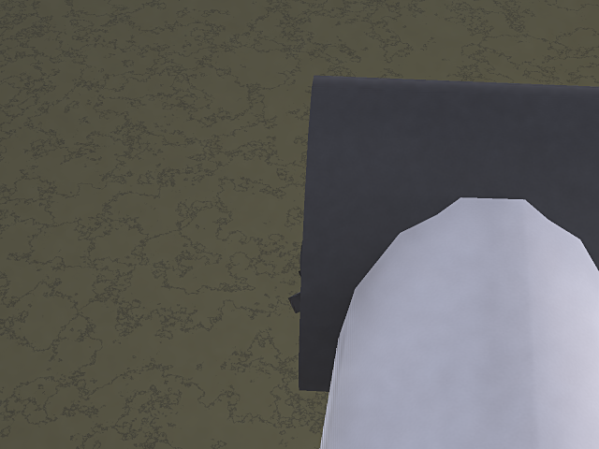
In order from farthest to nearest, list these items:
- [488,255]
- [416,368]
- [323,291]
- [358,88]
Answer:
[358,88] > [323,291] > [488,255] > [416,368]

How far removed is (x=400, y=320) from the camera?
272 mm

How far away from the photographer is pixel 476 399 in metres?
0.239

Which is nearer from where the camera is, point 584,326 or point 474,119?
point 584,326

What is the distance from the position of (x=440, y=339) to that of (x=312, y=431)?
4.391ft

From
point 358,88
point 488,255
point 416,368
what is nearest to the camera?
point 416,368

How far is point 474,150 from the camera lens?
1.025 feet

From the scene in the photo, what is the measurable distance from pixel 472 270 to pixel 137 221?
1663mm

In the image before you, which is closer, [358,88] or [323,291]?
[323,291]

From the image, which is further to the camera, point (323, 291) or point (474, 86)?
point (474, 86)

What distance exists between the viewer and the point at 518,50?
2338 mm

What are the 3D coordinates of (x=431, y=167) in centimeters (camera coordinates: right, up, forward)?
(3.9, 1.7, 31.0)

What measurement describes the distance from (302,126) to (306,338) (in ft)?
5.968

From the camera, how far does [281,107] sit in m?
2.169

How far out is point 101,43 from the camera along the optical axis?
7.671 feet

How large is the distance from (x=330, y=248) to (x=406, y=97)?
5.7cm

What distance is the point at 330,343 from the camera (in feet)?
1.041

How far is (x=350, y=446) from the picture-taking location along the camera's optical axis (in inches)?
9.77

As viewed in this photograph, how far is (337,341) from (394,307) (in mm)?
44

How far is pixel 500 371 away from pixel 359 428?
0.118 feet

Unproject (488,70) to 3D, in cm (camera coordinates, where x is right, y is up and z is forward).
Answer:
(41.1, 33.5, 227.7)

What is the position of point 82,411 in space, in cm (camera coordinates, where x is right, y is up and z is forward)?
(-32.9, -28.4, 159.0)

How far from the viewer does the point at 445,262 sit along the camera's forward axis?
284 millimetres
